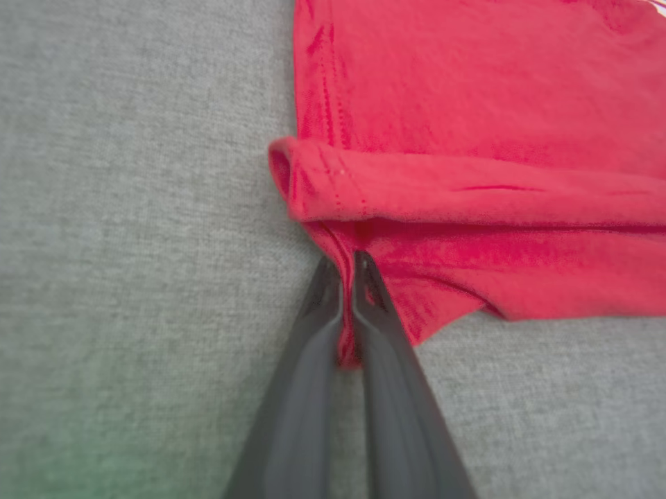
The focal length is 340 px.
> What is the distance between the camera and the surface at (141, 343) (cm)? Round it. Number only.
8
> The surface at (242, 344) is how far from the camera (cm)? Round it. Number only.
8
> What's the depth of the surface at (167, 315) in this frame (cm)? Round it. Number only.
8
> Please estimate how far the surface at (203, 172) lies from the surface at (167, 315). (in cm) Round it. Number only.
4
> What is the distance between the surface at (259, 369) and the surface at (141, 343), measured point to point (cm)? Round it. Number only.
3
> distance camera the surface at (1, 456)
(in cm) Round it. Number only.
7
